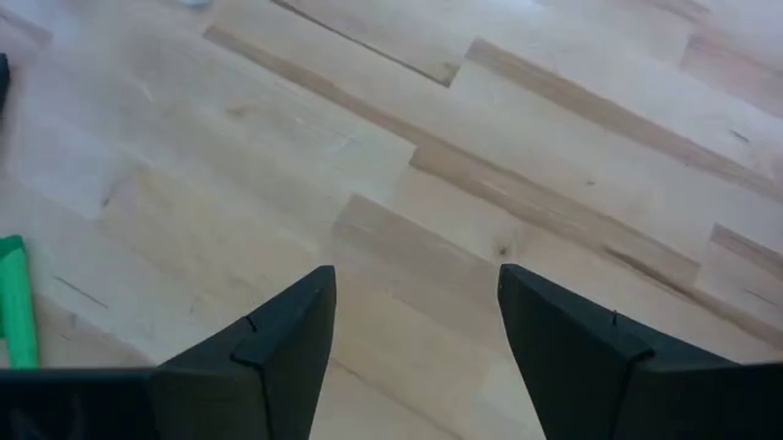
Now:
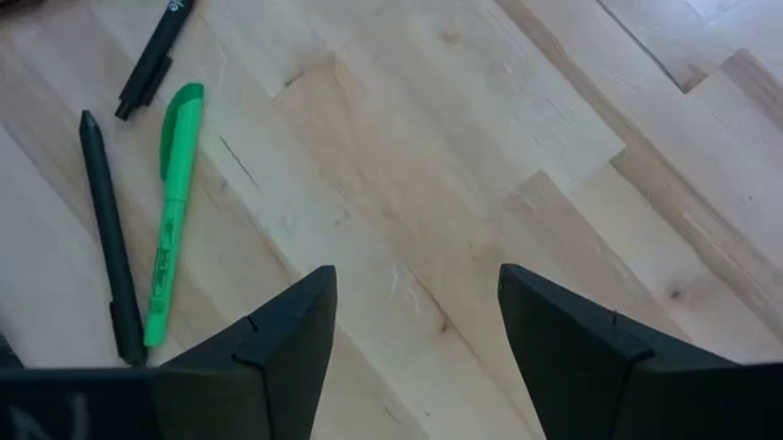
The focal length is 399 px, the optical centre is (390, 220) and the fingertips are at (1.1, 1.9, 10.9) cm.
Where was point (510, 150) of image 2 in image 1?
[323, 187]
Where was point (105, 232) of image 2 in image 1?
out of view
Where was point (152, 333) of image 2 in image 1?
out of view
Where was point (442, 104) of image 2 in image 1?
[251, 170]
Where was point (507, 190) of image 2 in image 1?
[331, 221]
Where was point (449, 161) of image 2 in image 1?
[273, 217]
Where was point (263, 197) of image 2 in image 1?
[114, 315]
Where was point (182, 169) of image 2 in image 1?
[21, 320]
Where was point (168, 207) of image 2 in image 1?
[15, 360]
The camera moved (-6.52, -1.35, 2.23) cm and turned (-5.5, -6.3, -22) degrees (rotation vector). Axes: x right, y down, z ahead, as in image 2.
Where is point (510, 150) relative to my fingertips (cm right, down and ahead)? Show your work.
Same point in image 1: (323, 187)
Lens distortion: small
With the camera's turn undone = (323, 187) rotated by (5.5, 6.3, 22) degrees = (390, 135)
Parallax in x = 390 - 510 = -120 px
Pixels from centre = 390 - 390 = 0 px
Depth = (focal length · move right - pixels from centre · move ahead) / parallax = (399 · (-6.52) - 0 · 2.23) / (-120) = (-2601.48 - 0) / (-120) = -2601.48 / (-120) = 21.7 cm
Right of the camera = (x - centre x) · depth / focal length = (510 - 390) · 21.7 / 399 = 6.5 cm
Down from the camera = (y - centre y) · depth / focal length = (150 - 220) · 21.7 / 399 = -3.8 cm
From the fingertips = (right, down, depth) - fingertips = (6.5, -3.8, 21.7) - (1.1, 1.9, 10.9) = (5.4, -5.7, 10.8) cm
Is that point where the fingertips would close? no
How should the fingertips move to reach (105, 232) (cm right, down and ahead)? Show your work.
Same point in image 1: out of view, so can't triangulate
Depth by eye ≈ 20.8 cm
Right of the camera = (x - centre x) · depth / focal length = (105 - 390) · 20.8 / 399 = -14.9 cm
Down from the camera = (y - centre y) · depth / focal length = (232 - 220) · 20.8 / 399 = 0.6 cm
From the fingertips = (right, down, depth) - fingertips = (-14.9, 0.6, 20.8) - (1.1, 1.9, 10.9) = (-16.0, -1.3, 9.9) cm
Is that point where the fingertips would close? no
